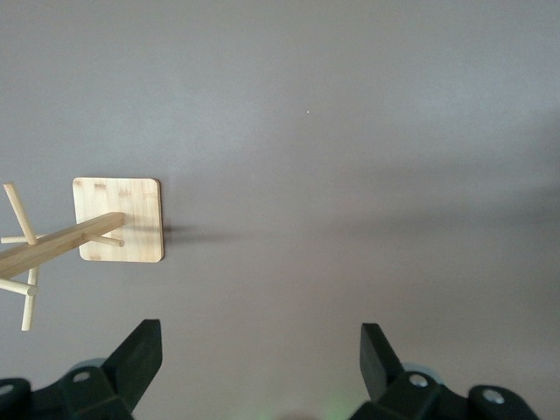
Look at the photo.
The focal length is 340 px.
As the crow flies, the surface at <205, 24> to the surface at <21, 362> is 31.1 in.
As the crow flies, the surface at <353, 318> to the surface at <508, 327> is 12.1 in.
As the crow flies, the surface at <185, 111> to the surface at <135, 203> is 7.8 in.
Looking through the camera, the surface at <205, 24> is about 22.7 in away.
Judging by eye, the surface at <185, 111> is 23.9 in from the camera.
Measured from the camera, the surface at <521, 129> is 23.2 in away.
